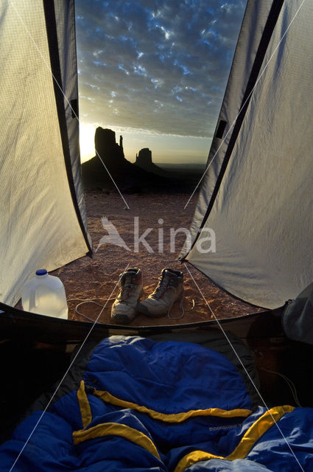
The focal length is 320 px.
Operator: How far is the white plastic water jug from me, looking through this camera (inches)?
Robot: That's 51.5 inches.
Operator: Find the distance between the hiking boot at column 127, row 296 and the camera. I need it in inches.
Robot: 56.4 inches.
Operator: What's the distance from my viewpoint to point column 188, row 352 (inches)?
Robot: I'd say 39.2 inches.
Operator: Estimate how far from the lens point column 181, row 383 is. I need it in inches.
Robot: I'd estimate 36.2 inches.
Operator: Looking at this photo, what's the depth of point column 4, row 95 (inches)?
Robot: I'd say 41.0 inches.
